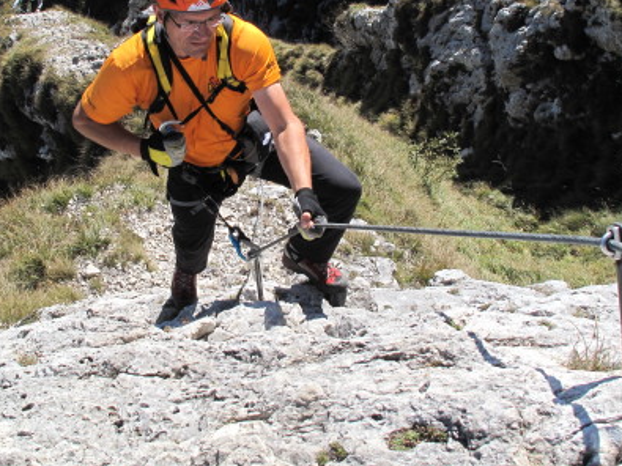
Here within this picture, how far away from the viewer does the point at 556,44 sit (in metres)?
15.7

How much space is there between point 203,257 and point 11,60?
15.5m

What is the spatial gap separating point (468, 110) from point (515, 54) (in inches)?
76.9

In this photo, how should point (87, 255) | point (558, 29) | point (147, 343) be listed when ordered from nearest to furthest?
point (147, 343) < point (87, 255) < point (558, 29)

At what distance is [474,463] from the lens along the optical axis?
339 centimetres

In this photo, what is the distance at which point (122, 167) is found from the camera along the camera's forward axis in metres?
11.5

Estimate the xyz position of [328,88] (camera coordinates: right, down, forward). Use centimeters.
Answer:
(62, -523, 2306)

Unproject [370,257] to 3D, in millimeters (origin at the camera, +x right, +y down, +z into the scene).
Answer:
(798, 321, 8869)

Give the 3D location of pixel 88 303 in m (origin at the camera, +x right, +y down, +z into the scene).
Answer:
(-2.43, 0.77, 6.86)

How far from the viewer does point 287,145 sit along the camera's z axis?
4.90 m

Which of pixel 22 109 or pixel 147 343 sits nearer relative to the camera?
pixel 147 343

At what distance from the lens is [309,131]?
1237cm

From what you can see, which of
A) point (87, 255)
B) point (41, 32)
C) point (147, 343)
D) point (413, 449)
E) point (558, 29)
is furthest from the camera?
point (41, 32)

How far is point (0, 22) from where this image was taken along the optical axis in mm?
21259

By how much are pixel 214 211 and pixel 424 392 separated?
2.72 metres

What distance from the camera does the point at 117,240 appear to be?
30.1ft

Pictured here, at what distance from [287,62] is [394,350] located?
22035mm

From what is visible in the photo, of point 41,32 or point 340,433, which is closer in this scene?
point 340,433

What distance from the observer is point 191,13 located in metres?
4.43

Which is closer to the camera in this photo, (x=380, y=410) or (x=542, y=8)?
(x=380, y=410)

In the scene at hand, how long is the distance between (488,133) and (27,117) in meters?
12.9

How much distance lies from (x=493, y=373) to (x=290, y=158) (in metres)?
2.07

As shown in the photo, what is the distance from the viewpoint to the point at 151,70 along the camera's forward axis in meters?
4.79
